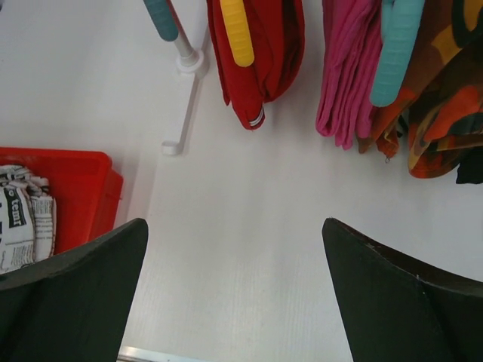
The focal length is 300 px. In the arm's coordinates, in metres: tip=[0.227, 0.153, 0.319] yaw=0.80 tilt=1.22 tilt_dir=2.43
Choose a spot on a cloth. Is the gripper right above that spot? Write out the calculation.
Cloth: pixel (275, 20)
Where the gripper would land: (273, 267)
Gap right in the picture ~ 0.025 m
Gap up in the picture ~ 0.191 m
Picture right, in the arm's axes = (cos(yaw), sin(yaw)) = (cos(0.80), sin(0.80)) = (0.697, 0.717)
Picture up, in the arm's axes = (-sin(yaw), cos(yaw)) = (-0.717, 0.697)
Move = gap right * picture right + gap up * picture up = 0.025 * (0.697, 0.717) + 0.191 * (-0.717, 0.697) = (-0.120, 0.151) m
Target = tip + move = (0.227, 0.153) + (-0.120, 0.151) = (0.107, 0.304) m
Distance to move = sqrt((-0.120)**2 + 0.151**2) = 0.193 m
Lined up (within 0.02 m)? 0.193 >= 0.02, so no
